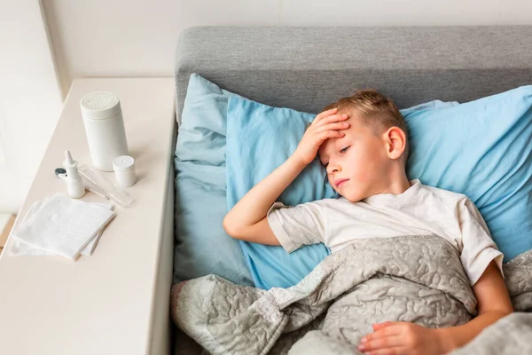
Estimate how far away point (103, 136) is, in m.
1.199
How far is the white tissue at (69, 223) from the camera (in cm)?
110.1
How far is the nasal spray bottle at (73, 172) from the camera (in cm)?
116.8
